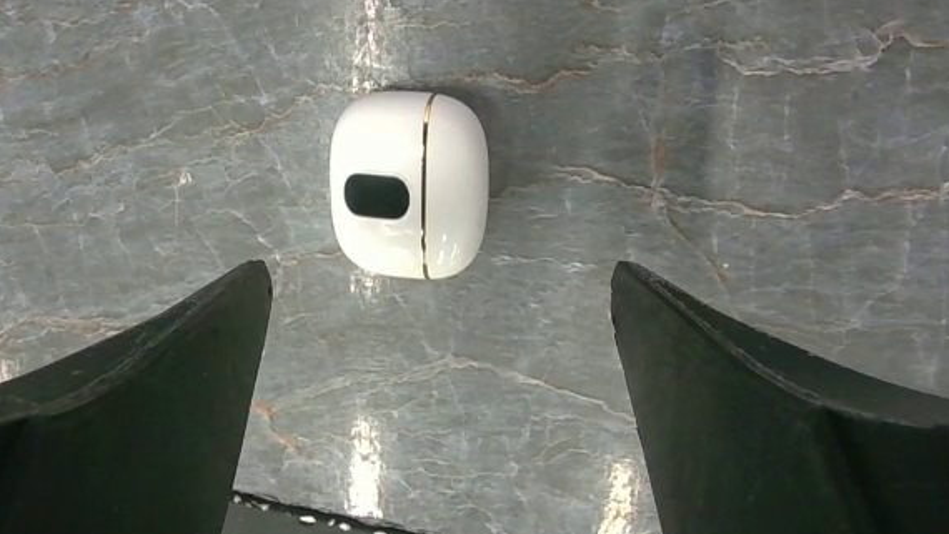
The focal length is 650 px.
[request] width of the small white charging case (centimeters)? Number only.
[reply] 4.4
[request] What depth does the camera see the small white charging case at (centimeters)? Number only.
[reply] 17.3
